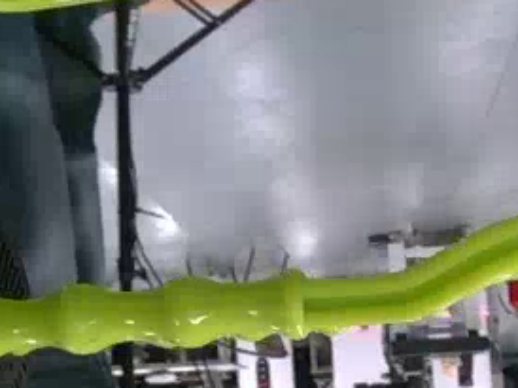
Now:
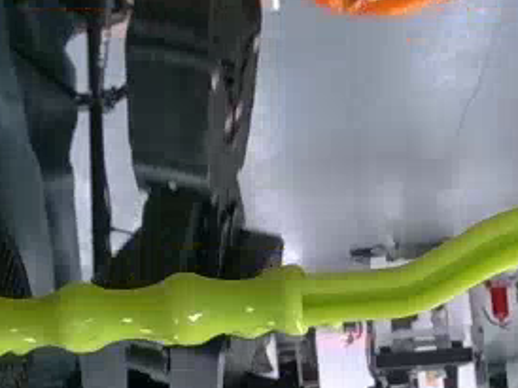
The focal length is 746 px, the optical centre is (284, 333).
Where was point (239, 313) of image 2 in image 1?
moved
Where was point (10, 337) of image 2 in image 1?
moved
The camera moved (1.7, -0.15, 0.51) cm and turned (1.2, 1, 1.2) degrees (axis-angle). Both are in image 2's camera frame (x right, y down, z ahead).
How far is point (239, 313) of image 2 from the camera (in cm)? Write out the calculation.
Match in image 1: it moved, so can't triangulate
Depth by eye ≈ 15.4 cm
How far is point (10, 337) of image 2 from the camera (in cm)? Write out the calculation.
Match in image 1: it moved, so can't triangulate
Depth by eye ≈ 14.9 cm
